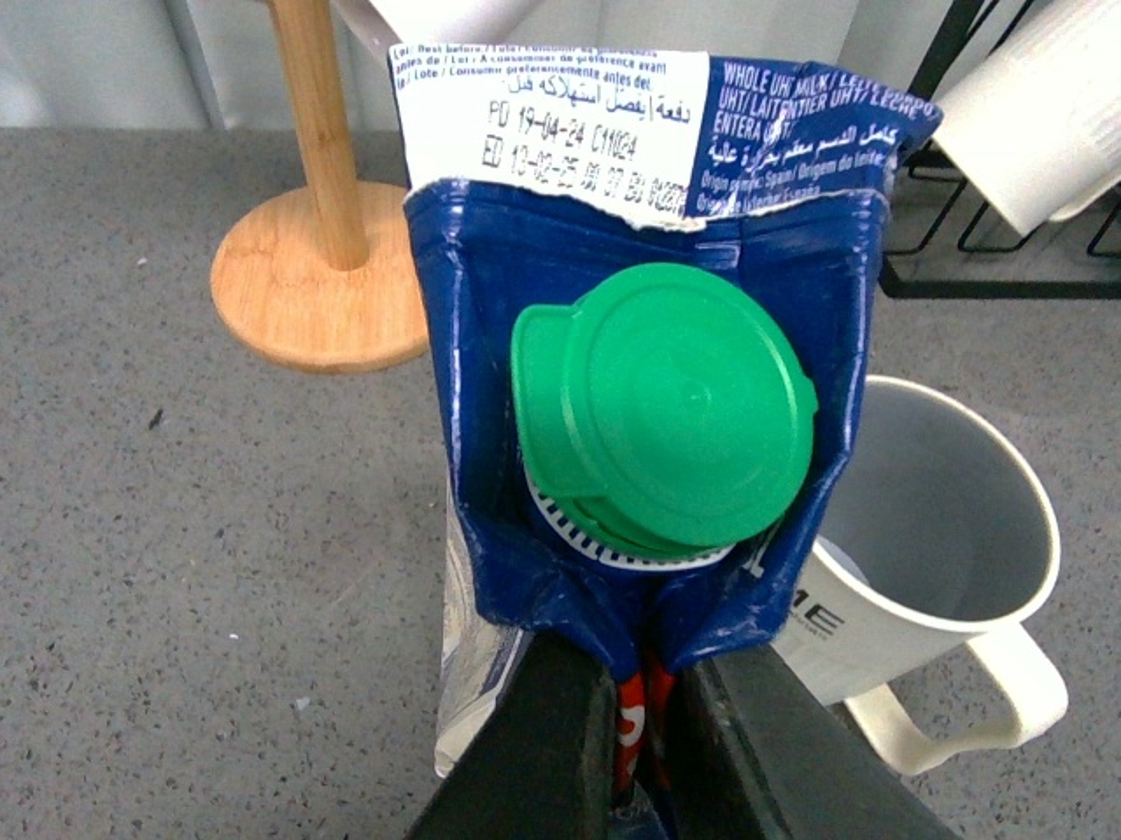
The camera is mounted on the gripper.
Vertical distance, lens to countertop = 0.249 meters
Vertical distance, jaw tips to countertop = 0.158 meters
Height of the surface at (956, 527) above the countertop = 0.070 meters
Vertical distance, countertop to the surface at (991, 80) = 0.112 meters
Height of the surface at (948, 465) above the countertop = 0.082 meters
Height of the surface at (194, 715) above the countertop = 0.000 meters
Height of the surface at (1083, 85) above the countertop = 0.125 meters
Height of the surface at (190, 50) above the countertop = 0.049 meters
